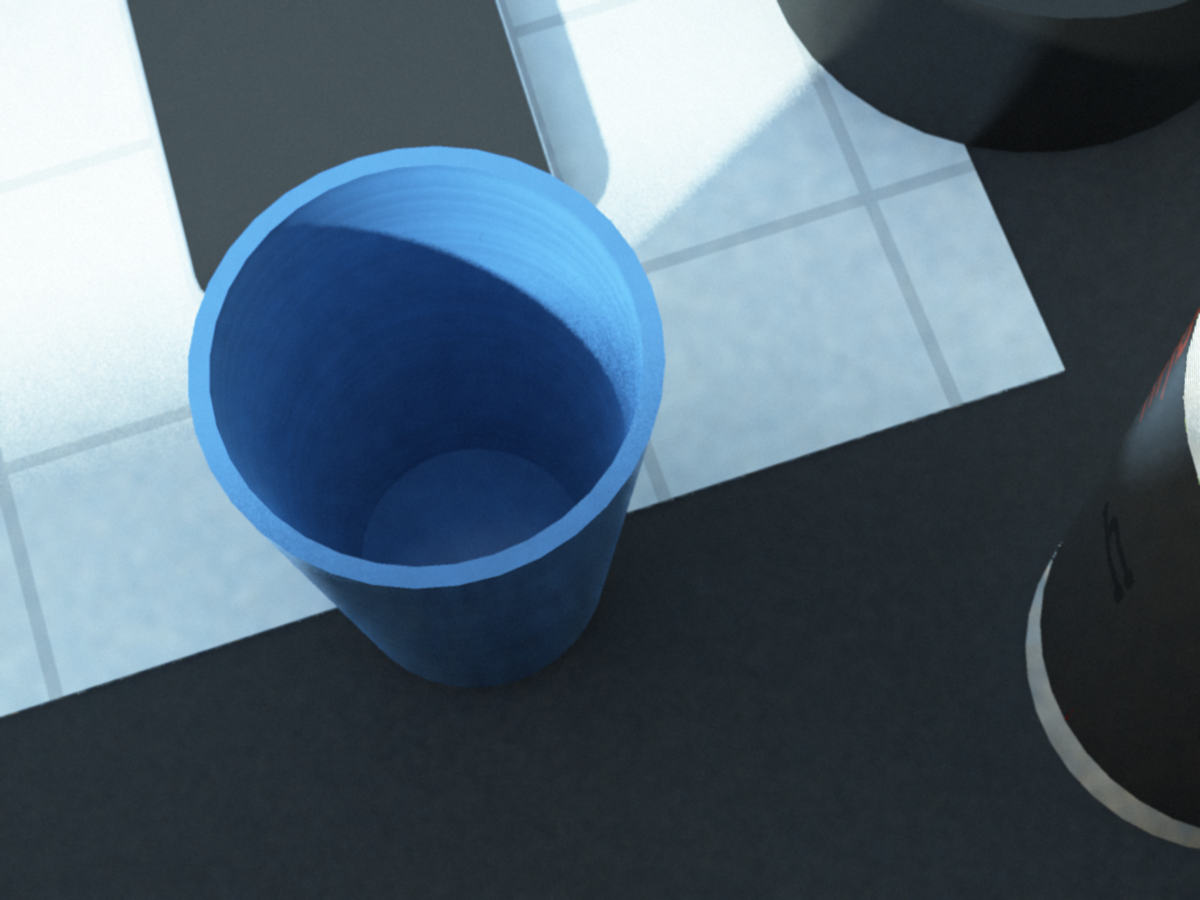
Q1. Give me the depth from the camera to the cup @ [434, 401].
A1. 36.9 cm

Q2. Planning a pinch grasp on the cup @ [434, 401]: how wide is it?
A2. 7.3 cm

